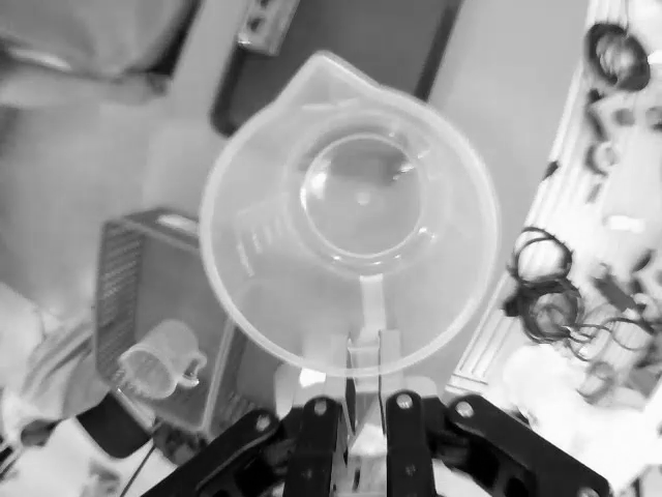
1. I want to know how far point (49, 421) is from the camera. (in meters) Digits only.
1.20
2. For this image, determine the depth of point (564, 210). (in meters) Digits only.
0.65
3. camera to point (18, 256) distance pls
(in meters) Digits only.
1.71
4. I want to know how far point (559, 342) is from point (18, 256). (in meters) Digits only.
2.61
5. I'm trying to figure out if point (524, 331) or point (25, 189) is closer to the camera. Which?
point (524, 331)
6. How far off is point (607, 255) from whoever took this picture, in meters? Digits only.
0.67
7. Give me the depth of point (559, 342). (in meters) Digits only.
0.67
